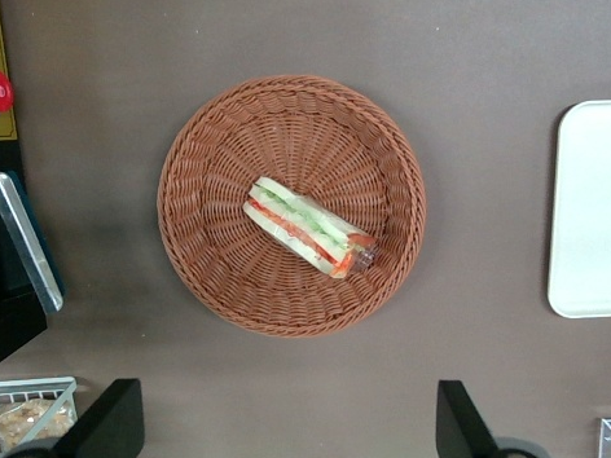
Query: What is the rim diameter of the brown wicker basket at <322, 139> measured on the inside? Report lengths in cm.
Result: 27.5 cm
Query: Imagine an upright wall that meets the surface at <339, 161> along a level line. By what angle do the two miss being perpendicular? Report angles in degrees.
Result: 2°
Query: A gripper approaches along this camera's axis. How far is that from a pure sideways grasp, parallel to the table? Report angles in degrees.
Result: 76°
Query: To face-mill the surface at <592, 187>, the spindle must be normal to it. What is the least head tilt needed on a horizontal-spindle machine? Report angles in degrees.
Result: 90°
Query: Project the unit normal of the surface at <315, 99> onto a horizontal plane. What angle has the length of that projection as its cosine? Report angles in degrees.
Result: 29°
